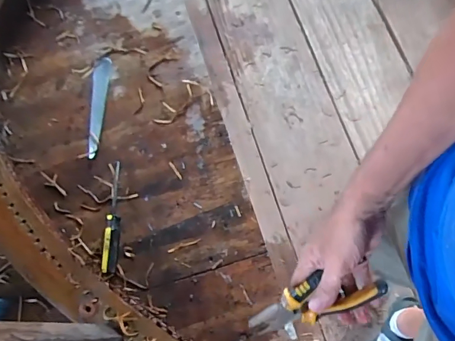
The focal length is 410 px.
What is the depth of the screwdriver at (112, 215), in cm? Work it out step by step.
Edges: (117, 160), (108, 276)
Actual span across the view ≈ 17.2 cm
Apparent span = √((117 - 108)² + (276 - 160)²) = 116 px
Depth = focal length · actual span / apparent span = 410 · 17.2 / 116 = 60.8 cm
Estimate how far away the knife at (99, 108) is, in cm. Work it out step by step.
Edges: (105, 57), (87, 158)
Actual span across the view ≈ 16.8 cm
Apparent span = √((105 - 87)² + (158 - 57)²) = 103 px
Depth = focal length · actual span / apparent span = 410 · 16.8 / 103 = 66.9 cm
